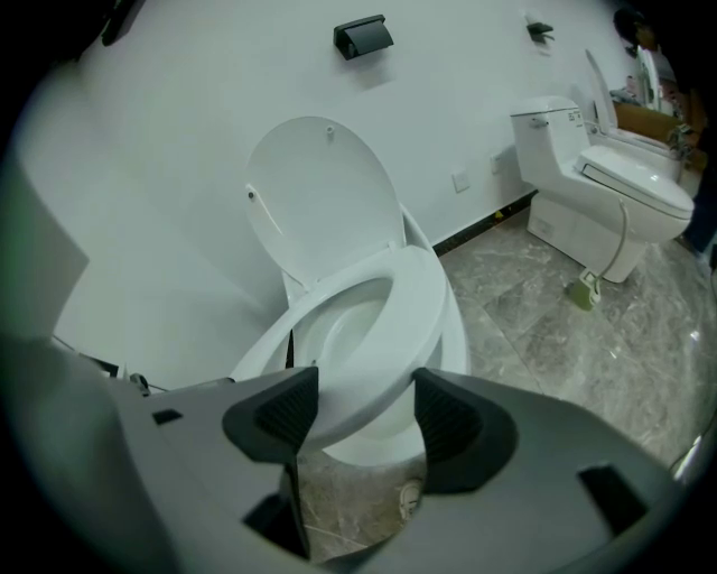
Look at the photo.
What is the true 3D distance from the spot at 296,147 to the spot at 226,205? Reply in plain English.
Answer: Taking depth into account, the spot at 296,147 and the spot at 226,205 are 0.51 m apart.
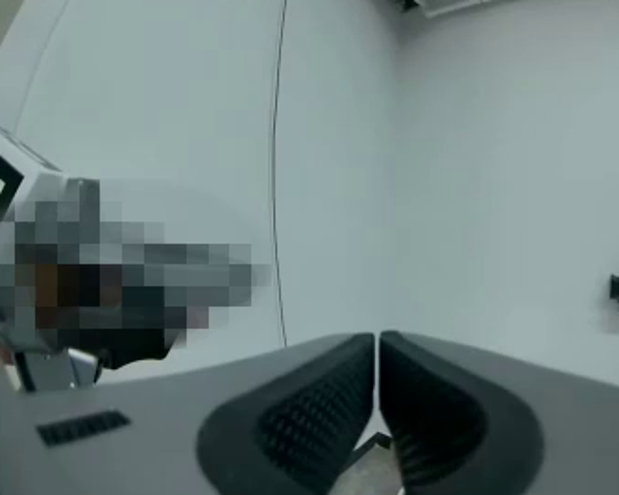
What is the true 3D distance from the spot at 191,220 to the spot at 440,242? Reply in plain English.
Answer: Taking depth into account, the spot at 191,220 and the spot at 440,242 are 1.03 m apart.
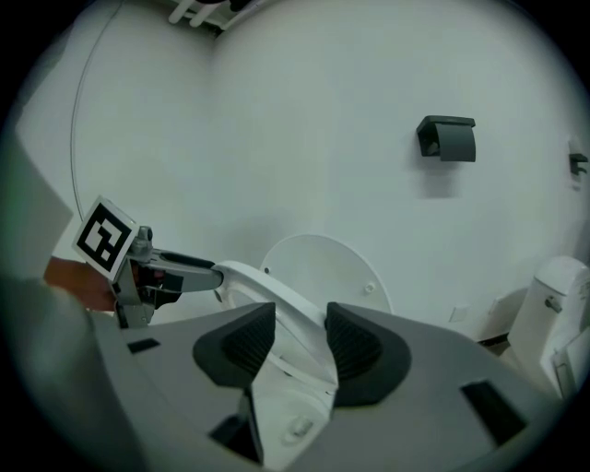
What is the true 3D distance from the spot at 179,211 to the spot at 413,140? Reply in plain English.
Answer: Taking depth into account, the spot at 179,211 and the spot at 413,140 are 1.03 m apart.
